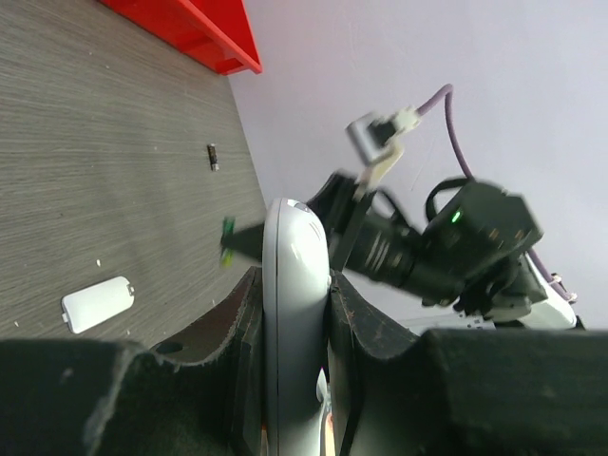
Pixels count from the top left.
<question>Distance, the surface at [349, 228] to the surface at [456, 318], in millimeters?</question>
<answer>approximately 508 millimeters</answer>
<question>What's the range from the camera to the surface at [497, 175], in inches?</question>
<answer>approximately 29.3 inches</answer>
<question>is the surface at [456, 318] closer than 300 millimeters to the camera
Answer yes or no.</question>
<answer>no</answer>
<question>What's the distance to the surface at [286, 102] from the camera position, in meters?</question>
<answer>approximately 0.782 meters</answer>
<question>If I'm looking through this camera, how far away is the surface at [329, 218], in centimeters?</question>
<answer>approximately 30.3 centimeters</answer>
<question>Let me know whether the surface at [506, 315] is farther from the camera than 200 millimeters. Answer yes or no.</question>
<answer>yes</answer>
